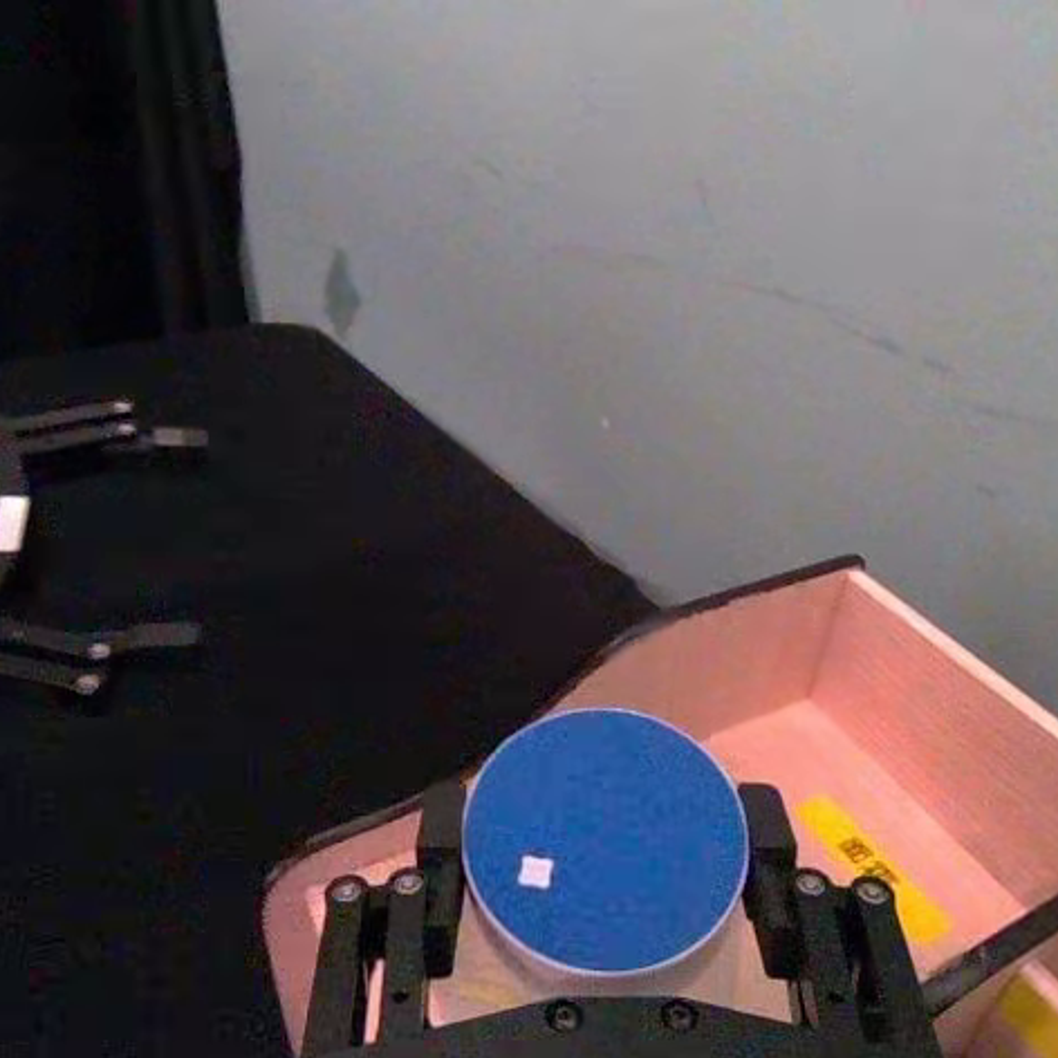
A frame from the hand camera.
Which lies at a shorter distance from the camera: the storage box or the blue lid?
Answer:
The blue lid.
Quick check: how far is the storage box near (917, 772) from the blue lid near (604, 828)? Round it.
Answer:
6 inches.
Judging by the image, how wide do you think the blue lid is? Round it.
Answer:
2 inches.
